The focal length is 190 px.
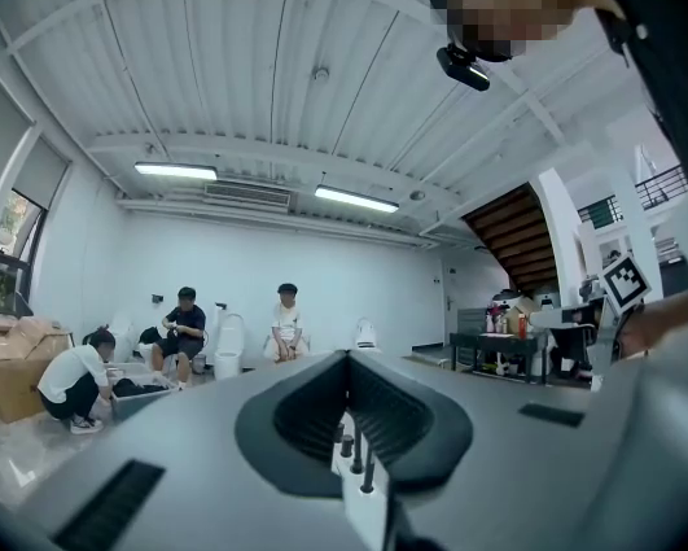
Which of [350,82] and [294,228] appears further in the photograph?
[294,228]

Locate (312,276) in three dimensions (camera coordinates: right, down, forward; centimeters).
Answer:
(-53.5, 2.7, 334.7)

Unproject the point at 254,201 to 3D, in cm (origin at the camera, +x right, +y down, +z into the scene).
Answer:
(-131.4, -106.3, 258.1)

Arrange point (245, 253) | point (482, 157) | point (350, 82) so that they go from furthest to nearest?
point (245, 253) → point (482, 157) → point (350, 82)

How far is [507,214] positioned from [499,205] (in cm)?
19.2

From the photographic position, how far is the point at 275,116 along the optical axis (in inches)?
56.69

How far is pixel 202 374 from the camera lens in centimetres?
242.4

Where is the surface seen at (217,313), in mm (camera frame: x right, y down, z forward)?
(-1917, 604, 2670)

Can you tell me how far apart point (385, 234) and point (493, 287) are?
3970mm

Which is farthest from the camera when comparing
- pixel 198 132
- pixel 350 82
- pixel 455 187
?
pixel 455 187

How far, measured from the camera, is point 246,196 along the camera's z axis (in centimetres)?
246.5

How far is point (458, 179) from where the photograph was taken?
2291 mm

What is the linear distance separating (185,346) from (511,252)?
5136 millimetres

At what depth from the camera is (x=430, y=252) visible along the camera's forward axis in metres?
4.30

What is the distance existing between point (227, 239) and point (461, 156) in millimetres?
3626

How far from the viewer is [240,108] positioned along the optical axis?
131.5 cm

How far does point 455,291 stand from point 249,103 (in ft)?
16.86

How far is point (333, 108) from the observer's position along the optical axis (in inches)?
55.12

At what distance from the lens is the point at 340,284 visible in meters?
3.49

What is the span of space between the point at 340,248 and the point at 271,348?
2.12 metres

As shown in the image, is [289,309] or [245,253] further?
[245,253]

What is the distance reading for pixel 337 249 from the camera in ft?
11.70

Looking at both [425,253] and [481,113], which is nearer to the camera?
[481,113]
